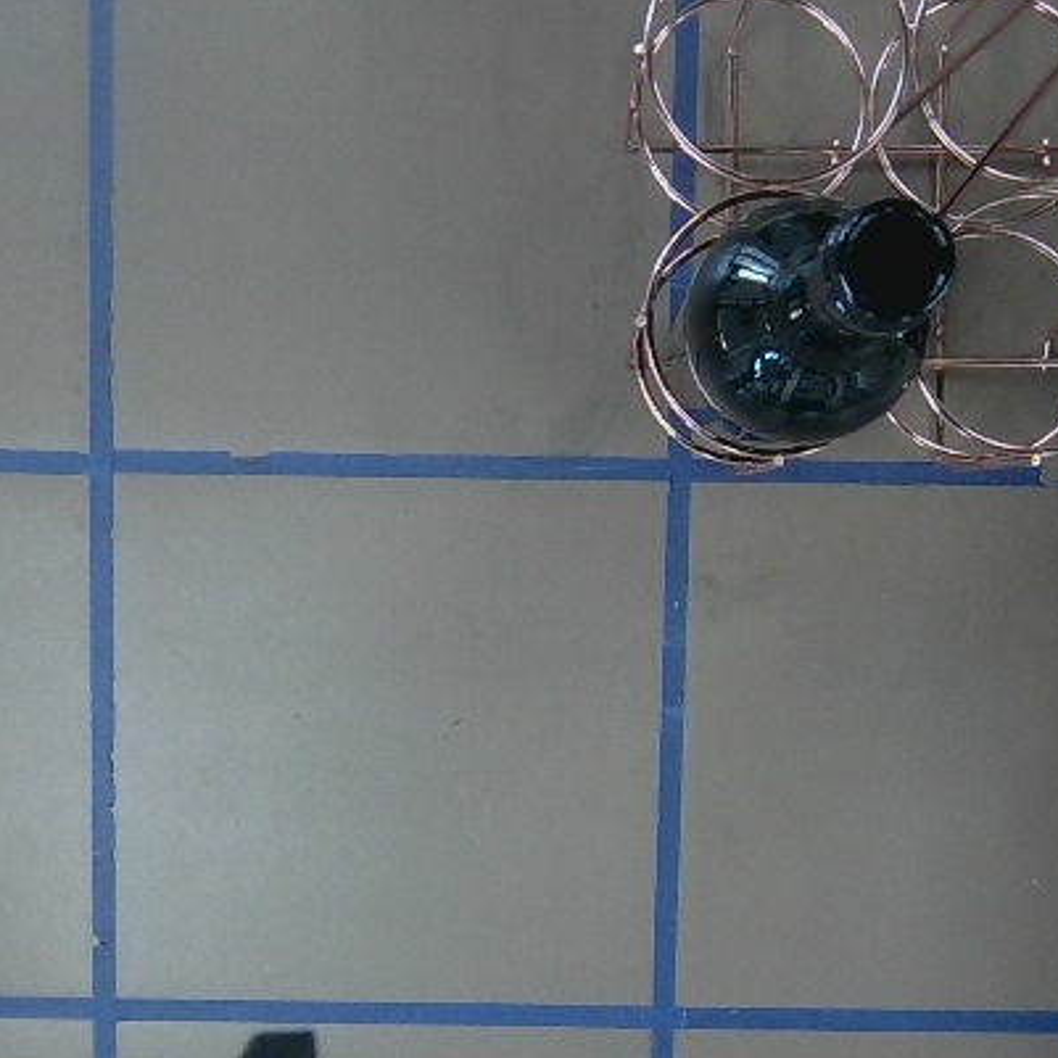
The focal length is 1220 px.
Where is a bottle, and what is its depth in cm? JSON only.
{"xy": [811, 299], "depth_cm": 29.1}
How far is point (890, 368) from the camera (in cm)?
34.1
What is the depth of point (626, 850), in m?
0.531
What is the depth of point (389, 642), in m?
0.523
